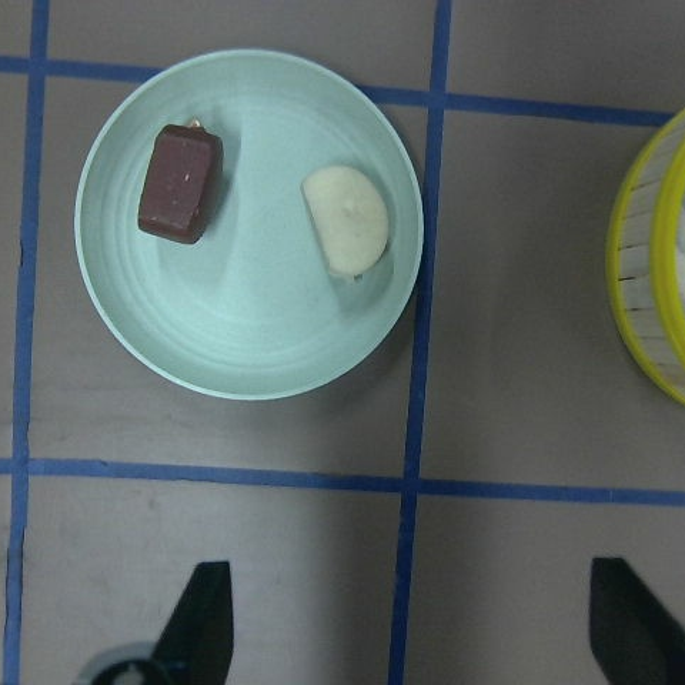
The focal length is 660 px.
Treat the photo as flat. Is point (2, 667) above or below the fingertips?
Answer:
below
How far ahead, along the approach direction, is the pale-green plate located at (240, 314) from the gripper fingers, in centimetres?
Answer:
25.1 cm
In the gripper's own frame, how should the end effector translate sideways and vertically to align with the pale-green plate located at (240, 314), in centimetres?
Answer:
left by 8.4 cm; up by 5.0 cm
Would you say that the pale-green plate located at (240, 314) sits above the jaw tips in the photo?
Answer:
yes
